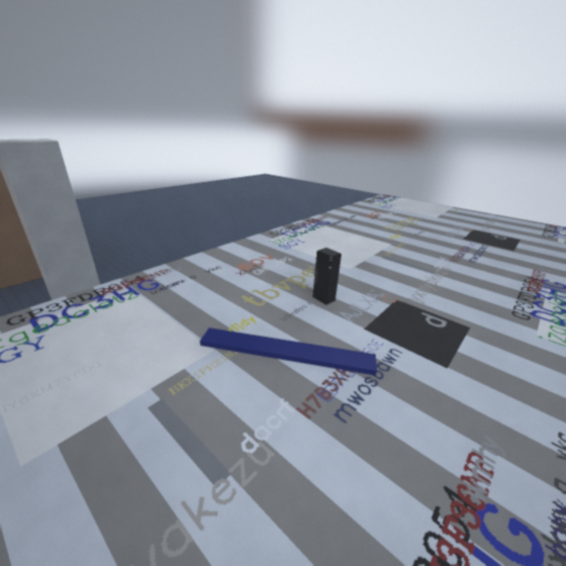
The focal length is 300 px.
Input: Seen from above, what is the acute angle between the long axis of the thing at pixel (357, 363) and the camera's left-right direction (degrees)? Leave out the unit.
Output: 12
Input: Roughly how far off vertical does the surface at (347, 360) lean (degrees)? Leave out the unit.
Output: 89
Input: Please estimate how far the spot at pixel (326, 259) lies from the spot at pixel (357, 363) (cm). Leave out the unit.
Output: 10
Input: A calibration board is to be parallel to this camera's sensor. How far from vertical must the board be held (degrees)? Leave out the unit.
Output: 29
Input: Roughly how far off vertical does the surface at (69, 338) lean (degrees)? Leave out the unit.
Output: 90
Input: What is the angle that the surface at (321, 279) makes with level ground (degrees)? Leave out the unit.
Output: 90
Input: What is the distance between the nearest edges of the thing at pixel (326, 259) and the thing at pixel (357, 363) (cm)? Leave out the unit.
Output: 7
